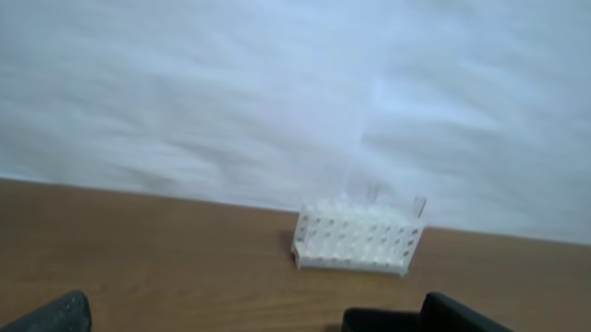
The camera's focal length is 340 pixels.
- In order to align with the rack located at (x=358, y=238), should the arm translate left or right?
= right
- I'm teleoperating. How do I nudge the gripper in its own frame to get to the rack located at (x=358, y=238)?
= 14.4 cm right, 21.0 cm down, 34.1 cm forward
